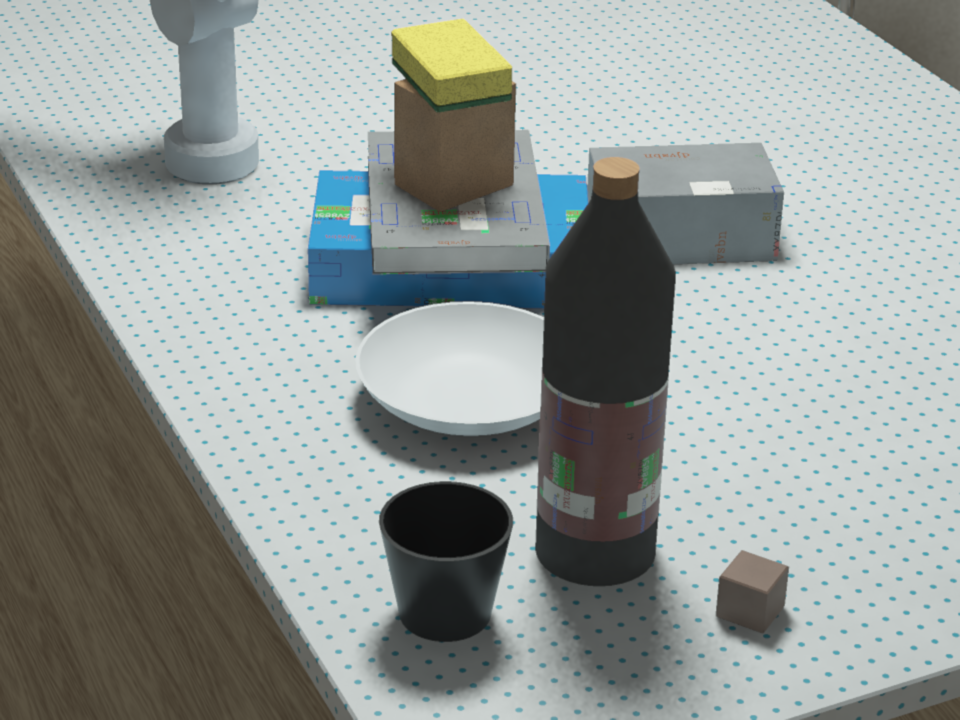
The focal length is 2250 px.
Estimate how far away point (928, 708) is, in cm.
292.8
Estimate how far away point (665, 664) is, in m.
1.530
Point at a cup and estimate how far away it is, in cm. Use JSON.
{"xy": [445, 531], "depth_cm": 158.0}
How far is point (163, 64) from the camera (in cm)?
233.2
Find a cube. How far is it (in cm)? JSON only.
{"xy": [752, 591], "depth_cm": 154.5}
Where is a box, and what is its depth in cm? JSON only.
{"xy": [707, 199], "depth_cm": 196.3}
